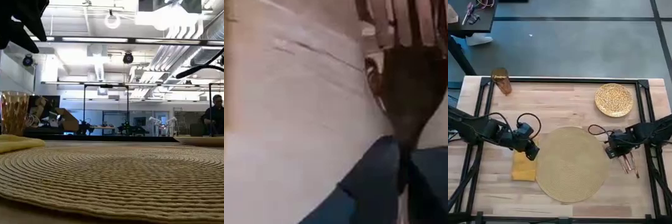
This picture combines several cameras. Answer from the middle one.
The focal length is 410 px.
1. Please tell me the depth of the spot at column 359, row 107 as seen from the camera. Tell me briefly.
Somewhere near 10.3 cm.
2. What margin of depth does the spot at column 309, row 187 have over the spot at column 305, row 49? Answer in a sentence.
The gap is 2.2 cm.
3. Does the spot at column 308, row 193 or the spot at column 279, row 33 sit farther from the camera? Tell me briefly.
Looks like the spot at column 308, row 193.
4. Looking at this photo, what's the depth of the spot at column 244, row 125? Tell me briefly.
Estimated at 11.8 cm.
5. What's the spatial distance between the spot at column 305, row 49 and the spot at column 309, row 187? Answer in a sentence.
The distance is about 4.3 cm.
6. What distance separates the spot at column 337, row 150 from the camera? Answer in a sentence.
Its depth is about 11.2 cm.
